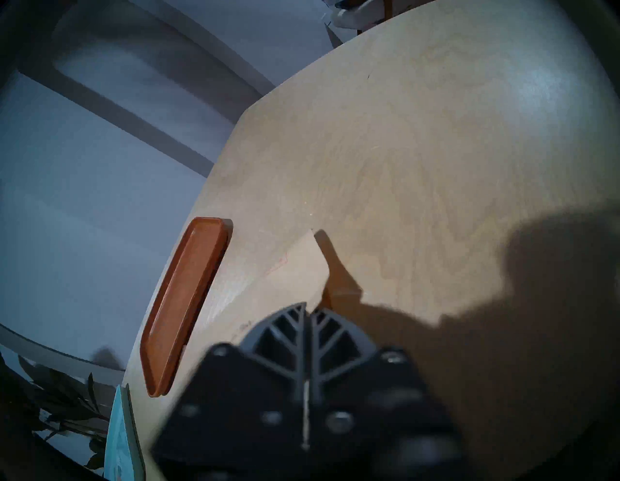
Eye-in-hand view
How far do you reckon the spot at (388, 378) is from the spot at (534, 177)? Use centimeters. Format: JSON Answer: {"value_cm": 10.4}
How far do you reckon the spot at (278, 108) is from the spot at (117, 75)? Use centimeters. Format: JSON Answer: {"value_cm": 149.4}
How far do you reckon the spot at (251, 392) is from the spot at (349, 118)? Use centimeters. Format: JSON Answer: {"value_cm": 21.6}
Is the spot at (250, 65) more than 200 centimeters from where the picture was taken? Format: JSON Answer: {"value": false}
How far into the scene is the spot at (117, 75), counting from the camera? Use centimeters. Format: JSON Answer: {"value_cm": 109.2}
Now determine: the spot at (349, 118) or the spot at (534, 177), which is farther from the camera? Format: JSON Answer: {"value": "spot at (349, 118)"}
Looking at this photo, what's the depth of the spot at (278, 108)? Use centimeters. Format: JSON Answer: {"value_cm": 35.9}
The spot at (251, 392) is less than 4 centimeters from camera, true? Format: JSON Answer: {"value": false}
